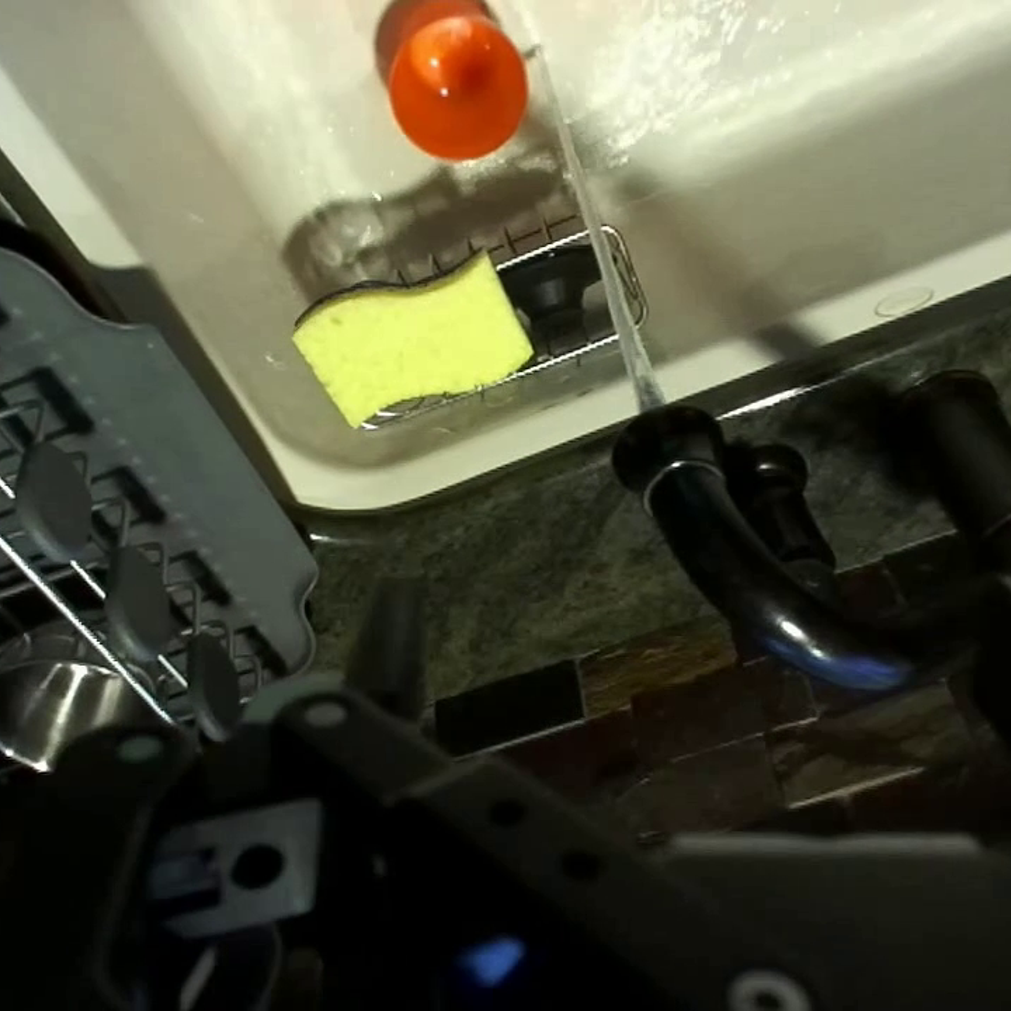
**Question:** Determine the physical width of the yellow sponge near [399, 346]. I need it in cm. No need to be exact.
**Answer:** 6 cm

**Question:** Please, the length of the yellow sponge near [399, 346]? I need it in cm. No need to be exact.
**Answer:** 12 cm

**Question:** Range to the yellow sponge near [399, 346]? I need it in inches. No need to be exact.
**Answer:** 22 in

